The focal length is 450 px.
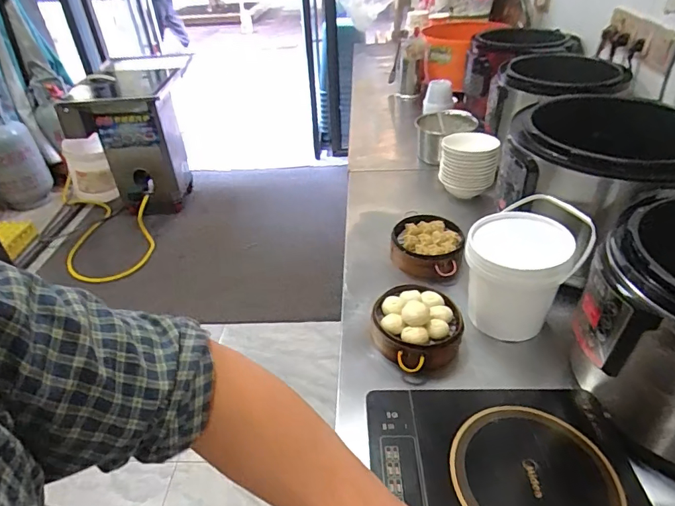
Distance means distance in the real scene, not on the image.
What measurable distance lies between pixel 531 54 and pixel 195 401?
1626 mm

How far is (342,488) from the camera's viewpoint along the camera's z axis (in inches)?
13.67

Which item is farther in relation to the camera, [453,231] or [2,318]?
[453,231]

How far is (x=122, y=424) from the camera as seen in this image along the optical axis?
29.4cm

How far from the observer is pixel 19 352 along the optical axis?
0.815 ft

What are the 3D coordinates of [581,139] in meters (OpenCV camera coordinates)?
(0.602, -0.281, 1.124)

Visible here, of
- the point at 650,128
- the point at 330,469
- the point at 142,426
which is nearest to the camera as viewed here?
the point at 142,426

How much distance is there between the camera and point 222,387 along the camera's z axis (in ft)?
1.19

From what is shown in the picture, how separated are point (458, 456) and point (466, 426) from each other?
4.5 cm

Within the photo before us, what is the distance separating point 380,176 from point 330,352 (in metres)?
0.84

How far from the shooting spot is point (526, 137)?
38.53 inches

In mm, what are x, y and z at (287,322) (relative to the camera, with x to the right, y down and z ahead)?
(-222, 313, 2039)

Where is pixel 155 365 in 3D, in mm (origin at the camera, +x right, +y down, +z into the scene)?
(-127, 78, 318)

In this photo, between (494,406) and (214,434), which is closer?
(214,434)

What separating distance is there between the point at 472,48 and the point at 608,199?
1.24m

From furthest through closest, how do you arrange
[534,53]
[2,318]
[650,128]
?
[534,53] → [650,128] → [2,318]

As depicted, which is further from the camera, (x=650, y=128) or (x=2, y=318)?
(x=650, y=128)

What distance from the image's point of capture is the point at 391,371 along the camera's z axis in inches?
32.20

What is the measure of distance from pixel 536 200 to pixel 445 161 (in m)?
0.39

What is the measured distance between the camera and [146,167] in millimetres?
2559

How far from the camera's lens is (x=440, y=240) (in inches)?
41.99

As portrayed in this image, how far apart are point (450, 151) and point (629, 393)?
0.75 metres

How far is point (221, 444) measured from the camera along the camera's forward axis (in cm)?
35.8
